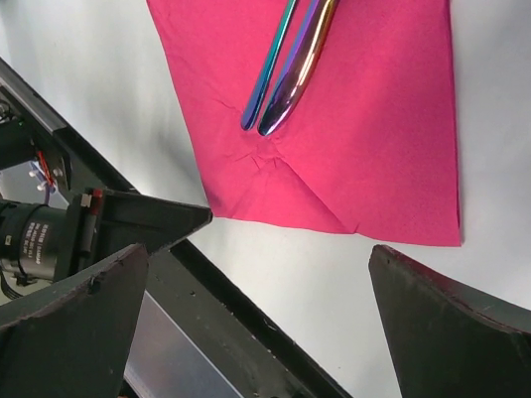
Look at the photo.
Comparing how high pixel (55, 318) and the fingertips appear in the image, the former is lower.
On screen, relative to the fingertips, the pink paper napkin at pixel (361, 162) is higher.
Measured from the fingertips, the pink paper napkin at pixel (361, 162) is 9.7 centimeters away.
